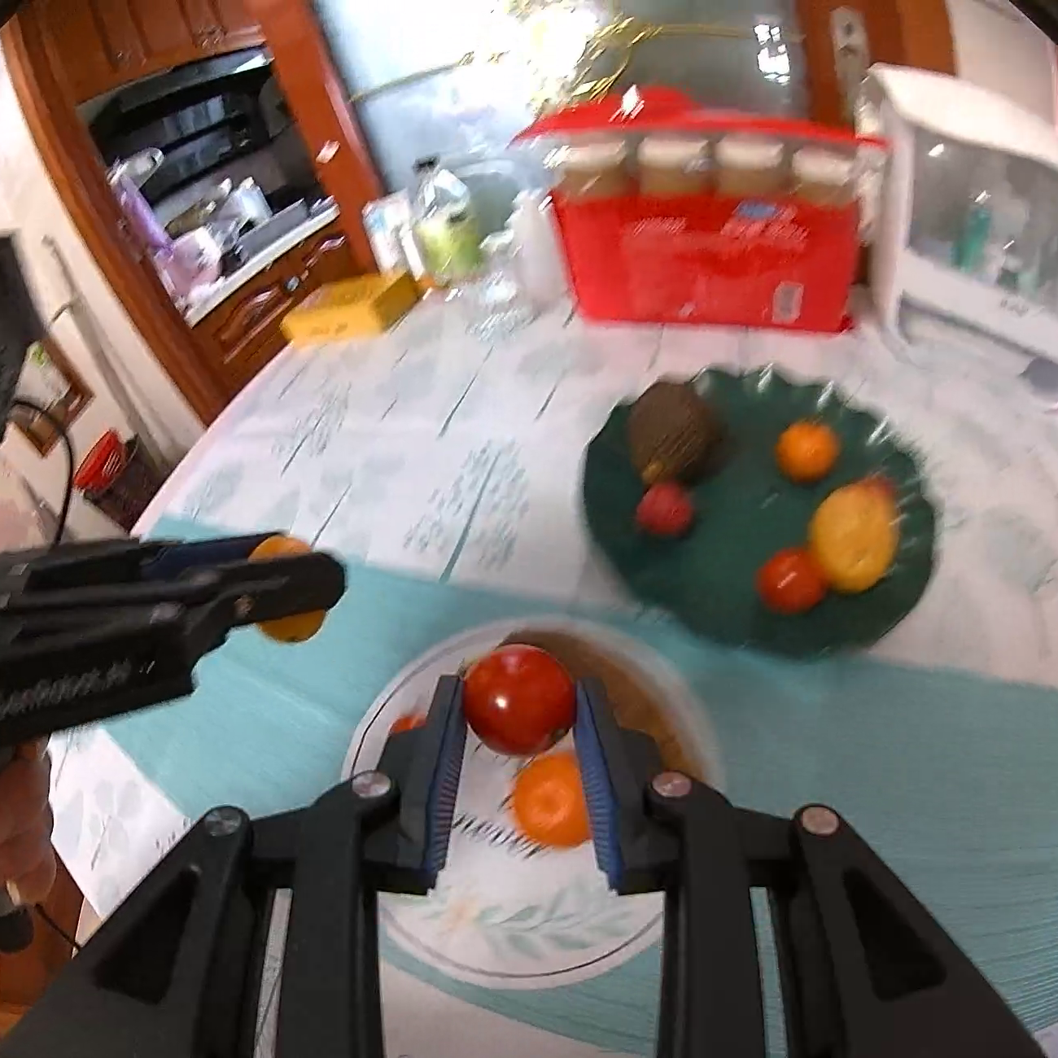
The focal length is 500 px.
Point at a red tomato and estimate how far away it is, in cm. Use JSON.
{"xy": [518, 699], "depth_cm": 11.2}
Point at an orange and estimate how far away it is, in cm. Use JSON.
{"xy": [550, 810], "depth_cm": 19.5}
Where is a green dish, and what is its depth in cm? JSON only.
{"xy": [754, 512], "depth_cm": 28.9}
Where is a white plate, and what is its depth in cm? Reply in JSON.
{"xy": [518, 912], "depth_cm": 19.6}
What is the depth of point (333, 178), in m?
0.552
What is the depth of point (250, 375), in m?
1.310
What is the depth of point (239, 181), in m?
1.383
